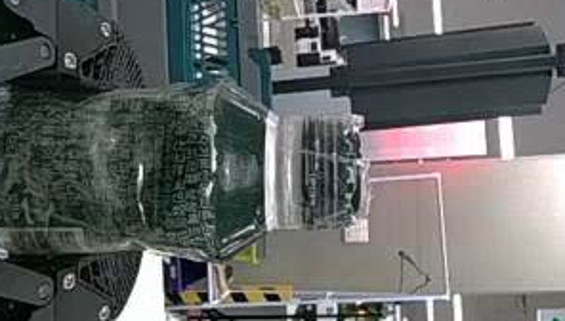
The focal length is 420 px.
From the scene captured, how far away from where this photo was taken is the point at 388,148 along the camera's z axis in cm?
220.2

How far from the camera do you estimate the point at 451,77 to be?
1.435m

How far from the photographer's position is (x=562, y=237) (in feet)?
6.568

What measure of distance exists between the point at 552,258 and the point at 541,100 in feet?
3.186

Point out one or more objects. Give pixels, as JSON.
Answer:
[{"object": "bottle", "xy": [111, 167]}]

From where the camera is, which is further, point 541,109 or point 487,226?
point 487,226

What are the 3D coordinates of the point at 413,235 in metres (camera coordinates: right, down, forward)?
(0.683, 0.394, 2.137)

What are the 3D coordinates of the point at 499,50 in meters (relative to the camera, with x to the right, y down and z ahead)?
(0.751, -0.381, 1.418)

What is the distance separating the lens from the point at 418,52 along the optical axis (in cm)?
148.3

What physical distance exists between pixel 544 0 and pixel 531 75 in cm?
224.6

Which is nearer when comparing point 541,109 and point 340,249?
point 541,109

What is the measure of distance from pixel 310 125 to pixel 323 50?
7.911 meters

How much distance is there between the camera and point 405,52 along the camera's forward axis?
58.99 inches

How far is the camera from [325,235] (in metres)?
2.212

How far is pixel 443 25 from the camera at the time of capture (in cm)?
554.5

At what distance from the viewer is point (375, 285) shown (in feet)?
7.043

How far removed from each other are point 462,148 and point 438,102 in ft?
2.463
